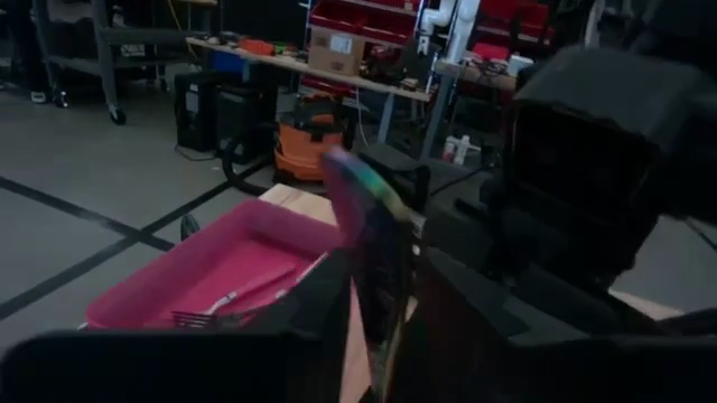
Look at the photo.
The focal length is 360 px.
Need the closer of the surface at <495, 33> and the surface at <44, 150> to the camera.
The surface at <44, 150>
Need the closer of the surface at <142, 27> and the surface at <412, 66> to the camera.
The surface at <412, 66>
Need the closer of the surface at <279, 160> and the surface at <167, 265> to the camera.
The surface at <167, 265>
